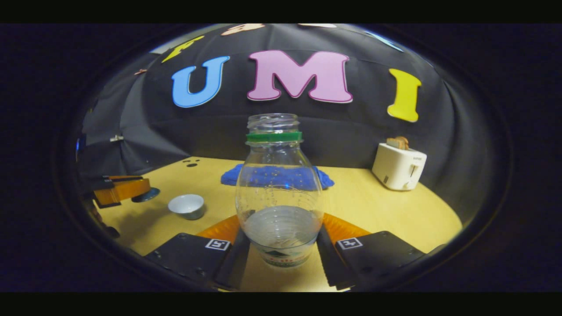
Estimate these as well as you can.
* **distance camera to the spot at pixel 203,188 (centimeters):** 34
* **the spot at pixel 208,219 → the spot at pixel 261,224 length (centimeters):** 21
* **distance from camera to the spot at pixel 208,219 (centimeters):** 23
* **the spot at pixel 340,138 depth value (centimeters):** 48
